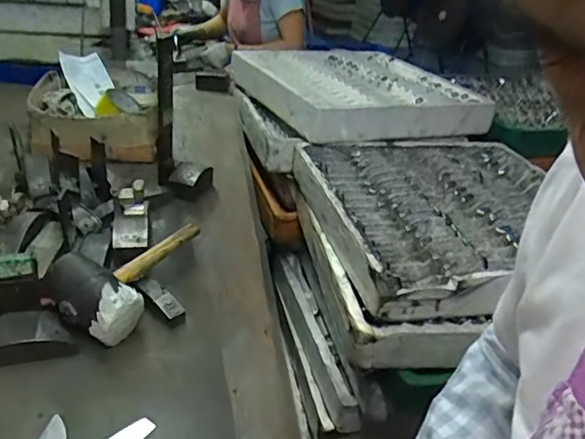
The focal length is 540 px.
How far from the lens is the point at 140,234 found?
0.794 m

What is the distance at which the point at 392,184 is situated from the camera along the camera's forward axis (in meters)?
1.170

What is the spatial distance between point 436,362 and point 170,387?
48.9 cm

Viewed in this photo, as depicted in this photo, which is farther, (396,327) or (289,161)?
(289,161)

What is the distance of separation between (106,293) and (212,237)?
0.285m

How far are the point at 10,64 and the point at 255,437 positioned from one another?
4.617 ft

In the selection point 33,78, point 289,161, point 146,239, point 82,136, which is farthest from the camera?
point 33,78

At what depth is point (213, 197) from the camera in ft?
3.331

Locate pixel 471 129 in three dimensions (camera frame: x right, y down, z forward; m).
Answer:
(0.491, -0.248, 1.523)

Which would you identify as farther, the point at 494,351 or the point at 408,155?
the point at 408,155

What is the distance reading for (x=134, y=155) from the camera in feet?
3.684

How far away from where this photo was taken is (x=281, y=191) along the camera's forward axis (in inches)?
55.93

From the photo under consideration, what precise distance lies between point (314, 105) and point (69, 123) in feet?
1.861

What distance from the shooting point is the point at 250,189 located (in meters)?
1.060

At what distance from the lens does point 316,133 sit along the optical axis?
1.278 meters

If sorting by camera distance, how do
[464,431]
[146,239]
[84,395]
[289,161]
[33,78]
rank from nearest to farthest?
[464,431] → [84,395] → [146,239] → [289,161] → [33,78]

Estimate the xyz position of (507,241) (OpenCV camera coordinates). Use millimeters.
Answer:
(399, 42, 1033)

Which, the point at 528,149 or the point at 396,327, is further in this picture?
the point at 528,149

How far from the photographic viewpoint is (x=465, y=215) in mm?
1133

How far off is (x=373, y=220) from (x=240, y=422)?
0.583 meters

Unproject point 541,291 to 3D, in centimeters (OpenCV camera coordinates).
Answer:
(12.7, 3.7, 28.6)

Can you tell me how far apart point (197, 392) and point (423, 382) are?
1.463 ft

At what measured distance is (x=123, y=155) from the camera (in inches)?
43.60
